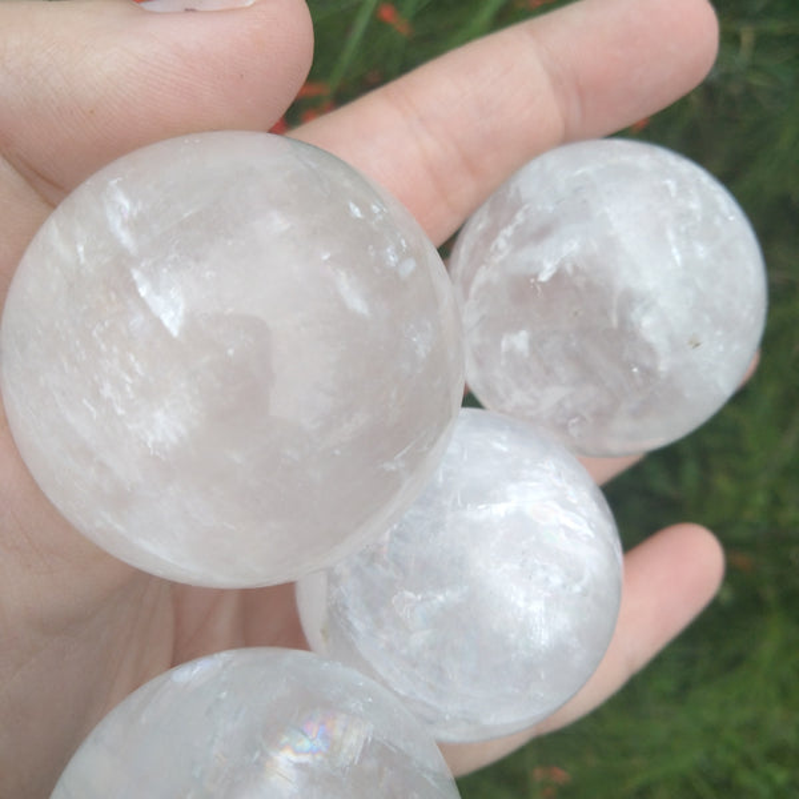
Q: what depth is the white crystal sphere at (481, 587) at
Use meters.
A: 0.195m
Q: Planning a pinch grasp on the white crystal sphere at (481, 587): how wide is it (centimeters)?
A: 4.1cm
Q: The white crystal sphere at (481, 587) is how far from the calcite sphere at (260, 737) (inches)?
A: 1.5in
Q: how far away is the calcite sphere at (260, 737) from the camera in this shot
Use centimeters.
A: 17.4cm
